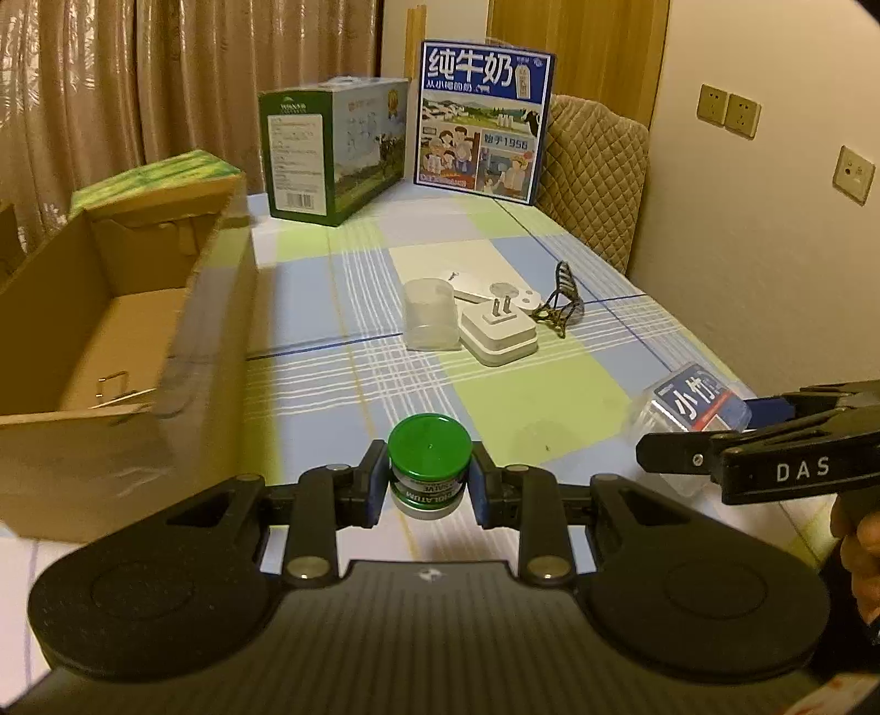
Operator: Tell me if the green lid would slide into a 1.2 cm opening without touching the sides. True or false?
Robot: False.
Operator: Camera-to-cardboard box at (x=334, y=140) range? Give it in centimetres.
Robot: 48.4 cm.
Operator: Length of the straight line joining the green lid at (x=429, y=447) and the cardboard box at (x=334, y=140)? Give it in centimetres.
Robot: 48.3 cm.
